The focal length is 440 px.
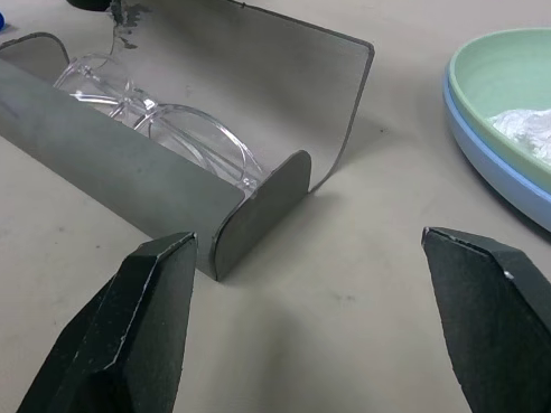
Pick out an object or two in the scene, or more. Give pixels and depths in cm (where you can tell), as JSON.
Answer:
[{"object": "grey case", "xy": [148, 171], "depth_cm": 14.7}, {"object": "clear glasses", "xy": [160, 128]}, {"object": "beige tabletop", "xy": [333, 321], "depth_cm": 14.3}]

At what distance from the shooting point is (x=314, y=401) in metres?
0.12

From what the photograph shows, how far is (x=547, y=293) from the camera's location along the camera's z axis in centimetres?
6.8

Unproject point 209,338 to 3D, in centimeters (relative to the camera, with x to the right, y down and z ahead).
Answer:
(-2.0, 4.0, 13.4)

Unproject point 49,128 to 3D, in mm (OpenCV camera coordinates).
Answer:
(-86, -30, 166)

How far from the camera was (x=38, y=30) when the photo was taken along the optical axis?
0.26 meters

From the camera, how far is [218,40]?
20.4 centimetres

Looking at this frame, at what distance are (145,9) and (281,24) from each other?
79mm

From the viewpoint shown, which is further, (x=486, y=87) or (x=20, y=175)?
(x=486, y=87)

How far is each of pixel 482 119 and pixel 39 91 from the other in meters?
0.17

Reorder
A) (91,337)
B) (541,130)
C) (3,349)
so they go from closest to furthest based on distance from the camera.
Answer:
(91,337)
(3,349)
(541,130)

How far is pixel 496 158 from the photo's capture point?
0.549 ft

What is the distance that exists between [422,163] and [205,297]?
0.386 feet

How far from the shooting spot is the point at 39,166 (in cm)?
18.3

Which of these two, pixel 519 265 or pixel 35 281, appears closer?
pixel 519 265

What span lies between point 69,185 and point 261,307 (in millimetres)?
94

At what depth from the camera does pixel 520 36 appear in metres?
0.24

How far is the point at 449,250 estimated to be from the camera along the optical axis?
9.2cm
